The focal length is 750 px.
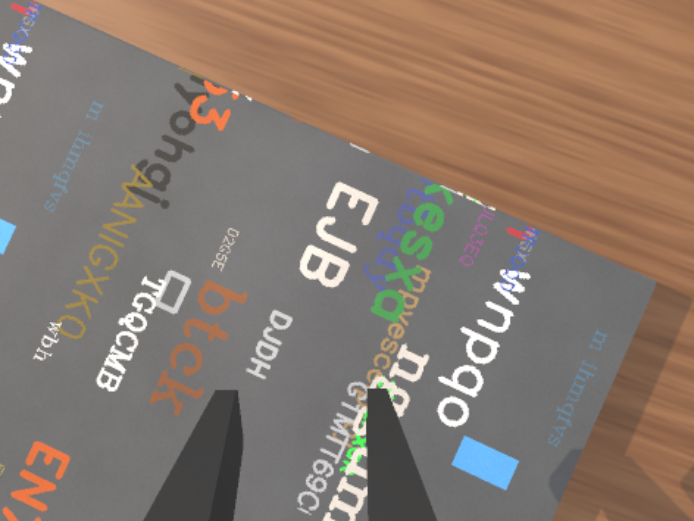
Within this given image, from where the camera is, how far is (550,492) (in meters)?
0.250

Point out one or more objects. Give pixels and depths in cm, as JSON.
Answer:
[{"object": "book", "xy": [184, 278], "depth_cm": 25.5}]

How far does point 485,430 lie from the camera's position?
0.251 m

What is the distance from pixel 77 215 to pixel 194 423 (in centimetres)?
8.1

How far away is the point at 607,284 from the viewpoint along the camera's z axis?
24.9 cm

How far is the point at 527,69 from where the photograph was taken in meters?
0.275

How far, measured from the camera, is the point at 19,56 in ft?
0.847

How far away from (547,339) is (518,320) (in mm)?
12

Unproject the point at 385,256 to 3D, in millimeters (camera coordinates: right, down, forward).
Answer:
(13, -1, 252)

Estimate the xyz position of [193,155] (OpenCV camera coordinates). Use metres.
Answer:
(-0.052, -0.036, 0.255)

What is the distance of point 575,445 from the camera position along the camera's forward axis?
249 millimetres

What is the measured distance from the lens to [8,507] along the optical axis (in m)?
0.258

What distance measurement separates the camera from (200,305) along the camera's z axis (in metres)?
0.255
